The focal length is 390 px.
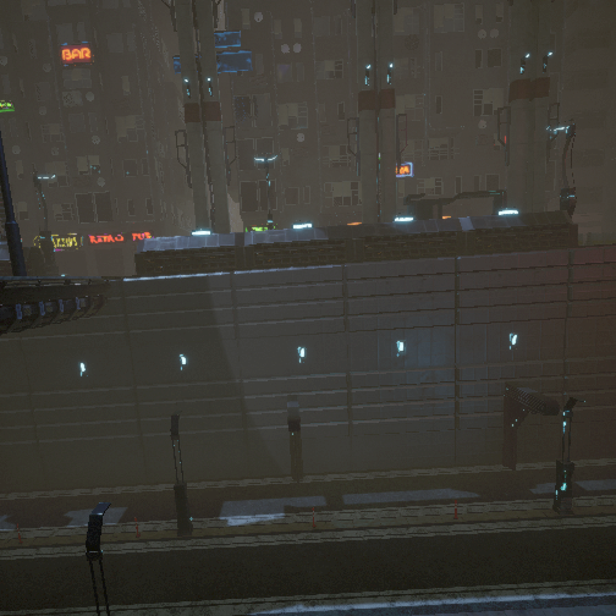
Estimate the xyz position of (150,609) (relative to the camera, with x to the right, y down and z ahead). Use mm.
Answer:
(-5682, 10886, 13000)

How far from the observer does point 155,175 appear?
3134 centimetres

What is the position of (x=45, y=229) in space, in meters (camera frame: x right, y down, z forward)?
(-17.01, -5.03, 24.67)

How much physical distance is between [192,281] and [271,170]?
43.3ft

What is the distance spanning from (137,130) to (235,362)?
70.6ft

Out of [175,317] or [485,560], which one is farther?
[175,317]

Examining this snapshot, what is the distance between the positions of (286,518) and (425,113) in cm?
2963

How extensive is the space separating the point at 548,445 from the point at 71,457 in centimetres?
2764

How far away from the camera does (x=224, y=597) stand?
44.3 feet

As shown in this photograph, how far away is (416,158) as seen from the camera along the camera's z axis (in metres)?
33.2

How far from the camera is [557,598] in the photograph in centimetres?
1334

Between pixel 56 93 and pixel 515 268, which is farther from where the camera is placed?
pixel 56 93

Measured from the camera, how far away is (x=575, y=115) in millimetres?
35270

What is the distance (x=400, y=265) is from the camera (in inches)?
843

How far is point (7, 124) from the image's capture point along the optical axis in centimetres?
2879

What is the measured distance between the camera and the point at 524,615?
1267 centimetres

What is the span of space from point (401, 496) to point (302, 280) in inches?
485

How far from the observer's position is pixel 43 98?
3035 cm

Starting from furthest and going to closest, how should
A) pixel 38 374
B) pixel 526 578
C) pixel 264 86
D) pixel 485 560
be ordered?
pixel 264 86, pixel 38 374, pixel 485 560, pixel 526 578

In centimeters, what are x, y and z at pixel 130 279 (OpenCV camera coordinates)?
(-963, -149, 2065)

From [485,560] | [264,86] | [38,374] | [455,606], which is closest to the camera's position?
[455,606]

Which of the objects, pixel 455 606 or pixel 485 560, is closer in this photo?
pixel 455 606

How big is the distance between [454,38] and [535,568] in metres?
34.5
